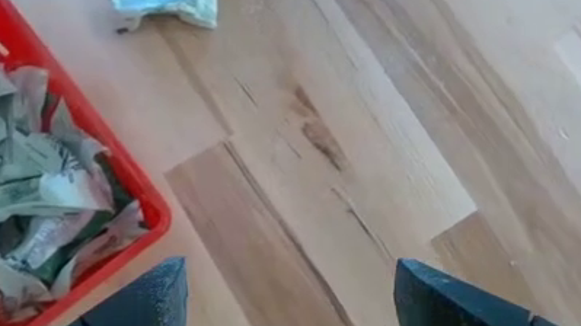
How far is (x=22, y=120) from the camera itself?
0.722 ft

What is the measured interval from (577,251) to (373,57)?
5.78 inches

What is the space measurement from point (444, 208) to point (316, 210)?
0.220ft

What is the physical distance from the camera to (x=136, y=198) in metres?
0.231

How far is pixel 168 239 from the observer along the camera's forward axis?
23.7 centimetres

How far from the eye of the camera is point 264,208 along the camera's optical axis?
245 millimetres

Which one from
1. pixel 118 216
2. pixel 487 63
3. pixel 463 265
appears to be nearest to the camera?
pixel 118 216

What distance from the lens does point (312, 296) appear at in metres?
0.236

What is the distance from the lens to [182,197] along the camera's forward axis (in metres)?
0.242

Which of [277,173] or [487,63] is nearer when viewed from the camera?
[277,173]

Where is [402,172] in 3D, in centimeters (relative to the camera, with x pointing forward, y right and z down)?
(25.5, 5.9, 0.5)

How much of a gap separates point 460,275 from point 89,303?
7.44 inches

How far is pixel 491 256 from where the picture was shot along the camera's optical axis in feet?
0.815

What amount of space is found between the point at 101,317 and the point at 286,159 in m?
0.184

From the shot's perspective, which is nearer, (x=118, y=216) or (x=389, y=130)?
(x=118, y=216)

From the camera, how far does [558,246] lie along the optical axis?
0.827ft

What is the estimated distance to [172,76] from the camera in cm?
25.7

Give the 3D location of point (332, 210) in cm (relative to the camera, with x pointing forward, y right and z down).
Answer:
(24.7, 2.1, 2.5)

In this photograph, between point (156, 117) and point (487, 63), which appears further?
point (487, 63)

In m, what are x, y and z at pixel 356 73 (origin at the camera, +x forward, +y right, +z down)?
(0.266, 0.035, -0.049)

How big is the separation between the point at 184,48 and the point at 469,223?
0.587 feet

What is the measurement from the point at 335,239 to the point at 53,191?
0.136 m

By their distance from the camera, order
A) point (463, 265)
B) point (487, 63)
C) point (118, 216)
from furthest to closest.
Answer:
1. point (487, 63)
2. point (463, 265)
3. point (118, 216)
